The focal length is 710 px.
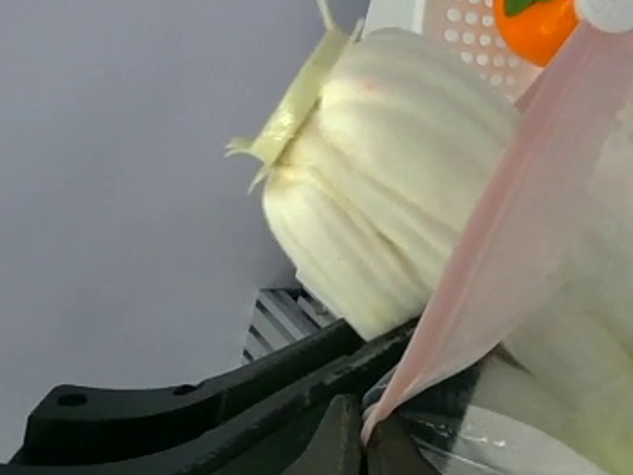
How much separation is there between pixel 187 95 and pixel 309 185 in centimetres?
47.9

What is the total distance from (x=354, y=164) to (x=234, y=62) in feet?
1.61

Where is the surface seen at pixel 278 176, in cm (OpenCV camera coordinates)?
(-0.8, -1.3, 15.7)

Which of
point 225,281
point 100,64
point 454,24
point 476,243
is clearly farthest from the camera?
point 225,281

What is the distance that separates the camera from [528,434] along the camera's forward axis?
15.9cm

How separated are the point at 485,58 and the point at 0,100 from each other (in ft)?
1.13

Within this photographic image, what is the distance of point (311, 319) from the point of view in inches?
27.10

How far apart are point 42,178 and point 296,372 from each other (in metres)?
0.46

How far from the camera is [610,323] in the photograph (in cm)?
17.2

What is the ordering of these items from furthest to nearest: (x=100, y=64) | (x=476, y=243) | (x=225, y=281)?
(x=225, y=281), (x=100, y=64), (x=476, y=243)

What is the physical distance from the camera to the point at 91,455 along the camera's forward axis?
0.19m

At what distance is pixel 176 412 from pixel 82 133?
1.436ft

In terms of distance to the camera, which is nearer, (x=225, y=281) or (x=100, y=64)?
(x=100, y=64)

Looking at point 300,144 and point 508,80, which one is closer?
point 300,144

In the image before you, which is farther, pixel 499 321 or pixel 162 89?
pixel 162 89

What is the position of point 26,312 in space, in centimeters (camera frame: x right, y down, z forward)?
(-24.5, 6.5, 61.6)

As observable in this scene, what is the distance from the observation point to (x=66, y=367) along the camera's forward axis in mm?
658

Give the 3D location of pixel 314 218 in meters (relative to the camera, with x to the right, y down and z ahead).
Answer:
(0.000, -0.004, 0.154)

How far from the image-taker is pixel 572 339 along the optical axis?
0.17m

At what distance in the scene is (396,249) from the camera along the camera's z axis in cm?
15.4

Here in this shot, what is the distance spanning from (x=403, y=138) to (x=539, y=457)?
0.264ft

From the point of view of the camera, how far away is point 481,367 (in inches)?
6.15

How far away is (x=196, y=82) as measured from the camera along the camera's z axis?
0.61 meters
